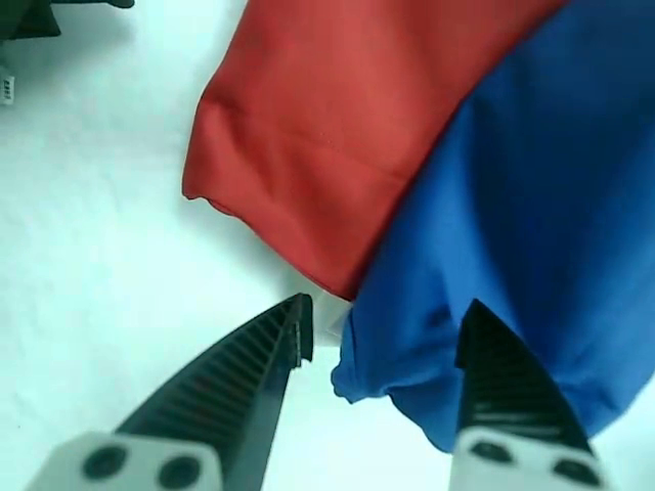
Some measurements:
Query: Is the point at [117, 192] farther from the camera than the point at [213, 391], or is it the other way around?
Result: The point at [117, 192] is more distant.
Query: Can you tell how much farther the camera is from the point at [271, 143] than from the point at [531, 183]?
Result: by 2 centimeters
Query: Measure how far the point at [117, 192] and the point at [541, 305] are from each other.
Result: They're about 16 centimeters apart.
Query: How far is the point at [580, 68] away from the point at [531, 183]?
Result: Close to 3 centimeters.
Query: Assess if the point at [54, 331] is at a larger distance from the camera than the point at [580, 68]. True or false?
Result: true
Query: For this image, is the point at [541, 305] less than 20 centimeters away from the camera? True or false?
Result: true
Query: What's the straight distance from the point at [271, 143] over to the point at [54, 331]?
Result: Roughly 14 centimeters.
